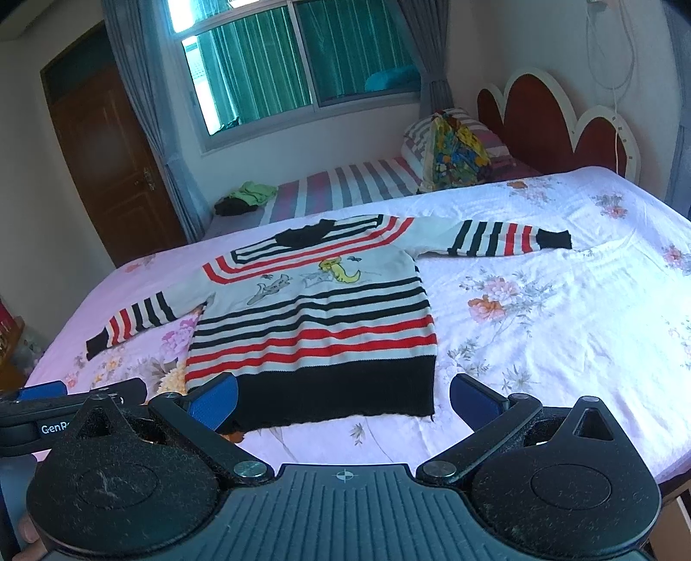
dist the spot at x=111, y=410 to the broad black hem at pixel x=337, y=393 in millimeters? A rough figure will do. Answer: They're about 370 millimetres apart.
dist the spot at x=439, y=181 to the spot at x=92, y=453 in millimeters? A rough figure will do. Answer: They're about 1759 millimetres apart.
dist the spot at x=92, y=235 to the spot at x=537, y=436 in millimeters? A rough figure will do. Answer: They're about 3271 millimetres apart.
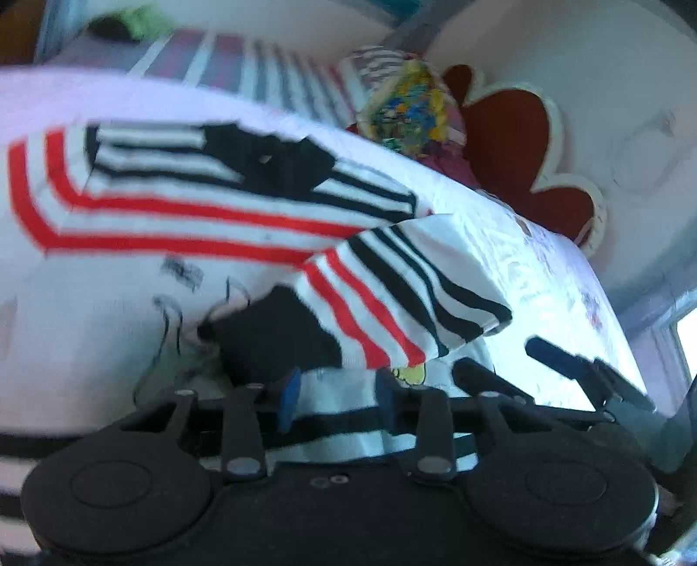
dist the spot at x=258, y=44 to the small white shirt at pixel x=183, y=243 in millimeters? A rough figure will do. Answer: They're about 1688 millimetres apart.
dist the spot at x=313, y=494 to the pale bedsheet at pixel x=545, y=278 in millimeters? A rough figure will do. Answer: They're about 685 millimetres apart.
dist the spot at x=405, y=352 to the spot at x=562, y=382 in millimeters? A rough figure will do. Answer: They're about 342 millimetres apart.
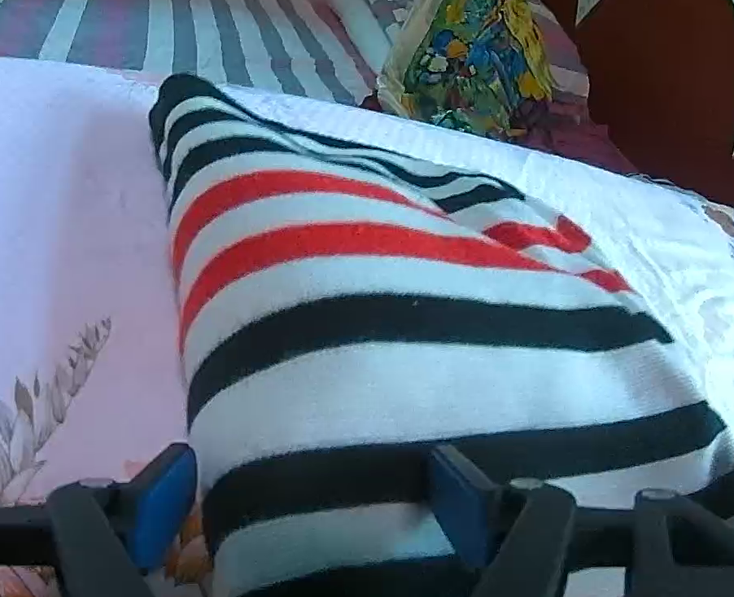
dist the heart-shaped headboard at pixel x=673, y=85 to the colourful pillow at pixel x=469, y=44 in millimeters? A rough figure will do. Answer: They're about 561 millimetres apart.
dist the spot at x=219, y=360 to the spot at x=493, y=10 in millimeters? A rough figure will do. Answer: They're about 1315 millimetres apart.
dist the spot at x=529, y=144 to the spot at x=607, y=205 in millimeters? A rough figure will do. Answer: They're about 857 millimetres apart.
